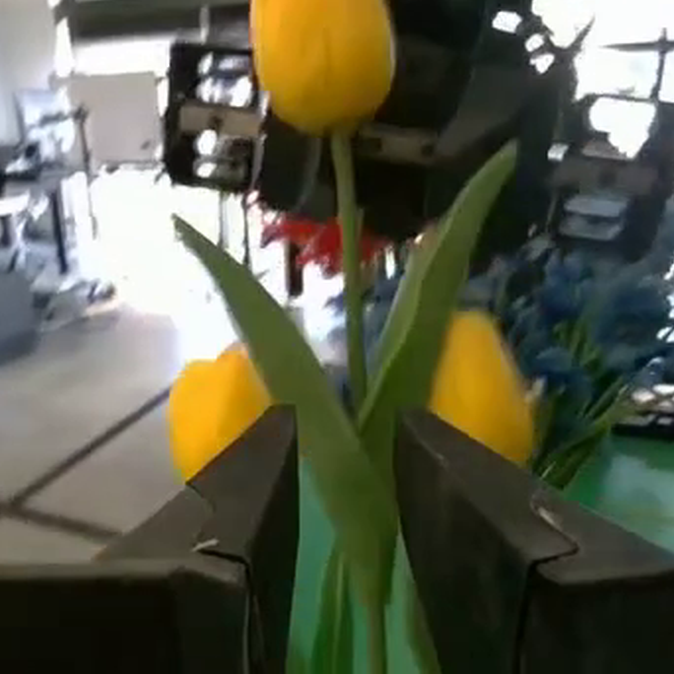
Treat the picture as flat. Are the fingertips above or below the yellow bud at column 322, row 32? below
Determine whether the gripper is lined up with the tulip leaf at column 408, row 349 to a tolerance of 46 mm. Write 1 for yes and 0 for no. 1
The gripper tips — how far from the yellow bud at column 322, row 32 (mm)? 99 mm
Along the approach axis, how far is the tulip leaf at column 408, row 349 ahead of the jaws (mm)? 47 mm
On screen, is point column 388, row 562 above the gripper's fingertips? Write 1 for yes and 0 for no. 0
